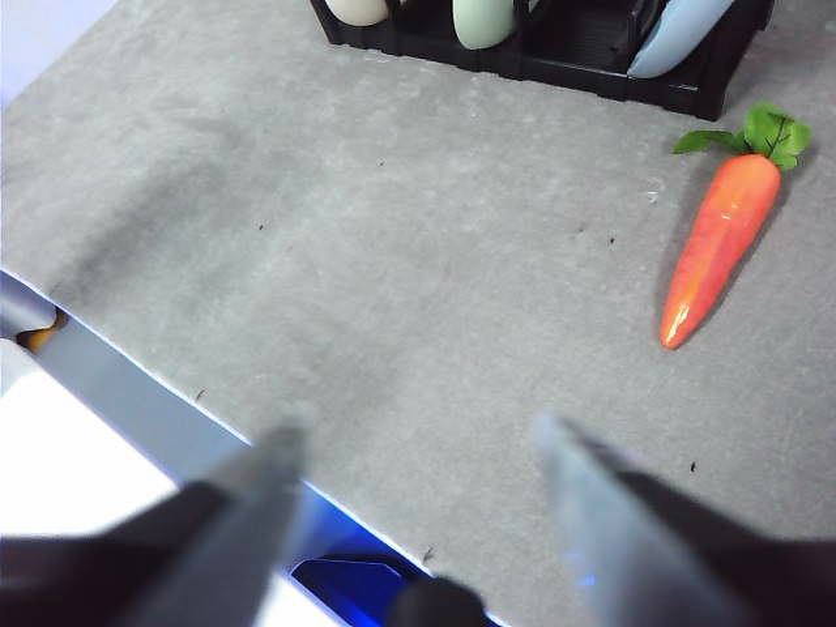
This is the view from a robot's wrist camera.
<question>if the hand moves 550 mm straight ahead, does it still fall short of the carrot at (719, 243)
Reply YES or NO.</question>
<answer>NO.</answer>
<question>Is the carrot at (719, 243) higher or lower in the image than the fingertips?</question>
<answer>Higher.</answer>
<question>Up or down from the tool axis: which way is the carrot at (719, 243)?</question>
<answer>Down.</answer>
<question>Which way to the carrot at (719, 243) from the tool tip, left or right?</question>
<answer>Right.</answer>
